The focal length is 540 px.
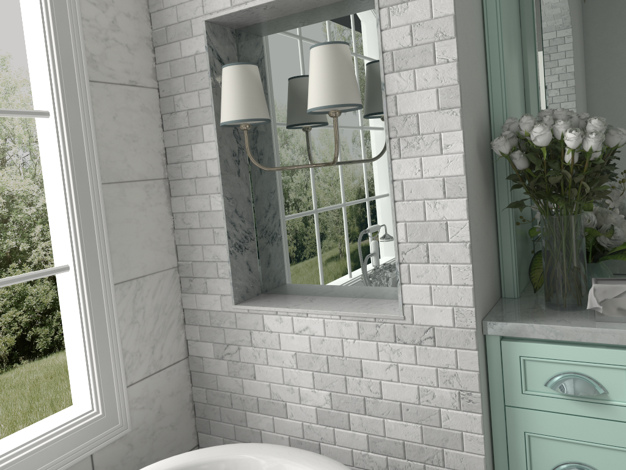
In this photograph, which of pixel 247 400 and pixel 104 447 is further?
pixel 247 400

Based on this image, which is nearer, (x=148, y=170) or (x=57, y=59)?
(x=57, y=59)

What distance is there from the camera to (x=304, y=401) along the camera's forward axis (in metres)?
2.00

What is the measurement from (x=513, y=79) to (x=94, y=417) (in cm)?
193

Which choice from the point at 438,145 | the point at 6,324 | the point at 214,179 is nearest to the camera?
the point at 438,145

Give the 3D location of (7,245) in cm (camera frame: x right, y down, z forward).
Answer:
(-381, 41, 675)

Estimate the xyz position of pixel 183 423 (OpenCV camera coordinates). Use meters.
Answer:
(-0.54, 0.87, 2.24)

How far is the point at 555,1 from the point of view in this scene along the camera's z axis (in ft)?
7.03

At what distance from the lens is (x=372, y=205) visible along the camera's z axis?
1971mm

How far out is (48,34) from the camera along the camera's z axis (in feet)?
5.84

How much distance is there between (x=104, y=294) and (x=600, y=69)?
6.70 ft

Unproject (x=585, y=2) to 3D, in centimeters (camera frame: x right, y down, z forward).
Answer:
(105, -81, 209)

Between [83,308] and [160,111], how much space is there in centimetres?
83

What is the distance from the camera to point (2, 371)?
6641 mm

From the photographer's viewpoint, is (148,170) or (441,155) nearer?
(441,155)

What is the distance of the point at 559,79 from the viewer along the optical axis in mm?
2167

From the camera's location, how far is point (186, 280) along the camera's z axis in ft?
7.33

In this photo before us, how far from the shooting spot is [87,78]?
6.22ft

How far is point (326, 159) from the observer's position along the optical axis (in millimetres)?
2045

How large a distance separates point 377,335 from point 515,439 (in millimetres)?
530

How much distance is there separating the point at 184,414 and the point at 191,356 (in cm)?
24

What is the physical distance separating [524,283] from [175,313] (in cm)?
138

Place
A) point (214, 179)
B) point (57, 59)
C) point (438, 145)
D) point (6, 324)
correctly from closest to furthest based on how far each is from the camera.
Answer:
point (438, 145) < point (57, 59) < point (214, 179) < point (6, 324)
